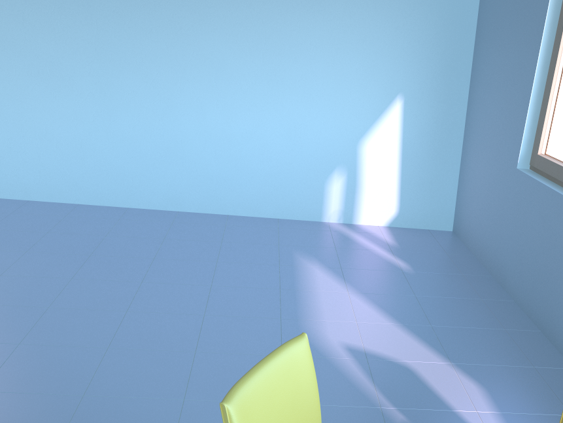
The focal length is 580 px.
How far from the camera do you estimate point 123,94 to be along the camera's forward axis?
427cm

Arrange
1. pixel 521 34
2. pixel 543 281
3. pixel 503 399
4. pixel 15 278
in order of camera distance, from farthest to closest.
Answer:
pixel 521 34, pixel 15 278, pixel 543 281, pixel 503 399

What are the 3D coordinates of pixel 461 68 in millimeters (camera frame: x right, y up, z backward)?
(1327, 1050, -4271)

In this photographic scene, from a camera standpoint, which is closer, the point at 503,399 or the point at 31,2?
the point at 503,399

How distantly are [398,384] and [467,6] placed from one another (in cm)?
294

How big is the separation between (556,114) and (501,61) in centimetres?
70

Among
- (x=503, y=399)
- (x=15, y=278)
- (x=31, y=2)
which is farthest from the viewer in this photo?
(x=31, y=2)

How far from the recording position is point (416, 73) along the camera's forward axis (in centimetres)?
427

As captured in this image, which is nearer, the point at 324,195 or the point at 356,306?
the point at 356,306

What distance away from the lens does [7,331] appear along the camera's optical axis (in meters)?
2.67

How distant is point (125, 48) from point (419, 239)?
2535 mm

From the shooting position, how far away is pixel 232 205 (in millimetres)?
4488

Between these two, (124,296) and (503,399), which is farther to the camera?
(124,296)

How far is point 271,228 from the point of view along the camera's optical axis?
4263 mm

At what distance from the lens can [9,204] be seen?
442 centimetres

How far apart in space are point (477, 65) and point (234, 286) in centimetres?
239

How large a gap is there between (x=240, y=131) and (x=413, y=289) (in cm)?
177

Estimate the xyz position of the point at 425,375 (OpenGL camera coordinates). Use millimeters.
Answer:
(631, -719, -2524)

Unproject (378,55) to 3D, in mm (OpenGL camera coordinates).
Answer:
(706, 1137, -4243)

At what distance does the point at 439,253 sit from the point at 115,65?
266cm

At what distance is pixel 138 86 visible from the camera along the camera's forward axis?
13.9ft

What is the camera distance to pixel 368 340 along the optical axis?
9.15ft

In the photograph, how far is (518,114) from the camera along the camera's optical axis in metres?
3.41
